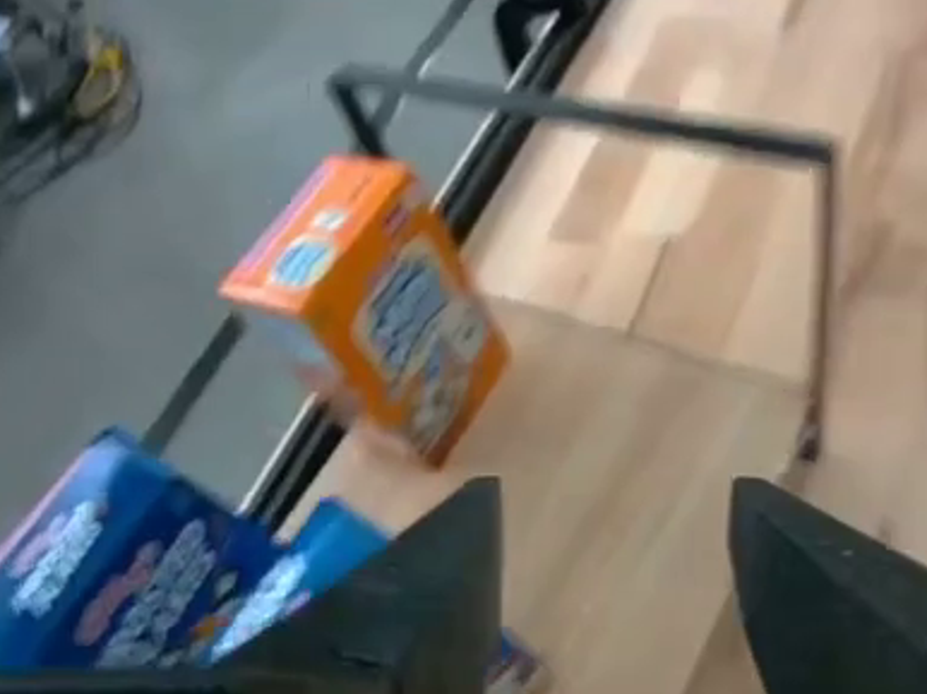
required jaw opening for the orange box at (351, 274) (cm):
8.0
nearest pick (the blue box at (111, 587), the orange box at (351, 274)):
blue box
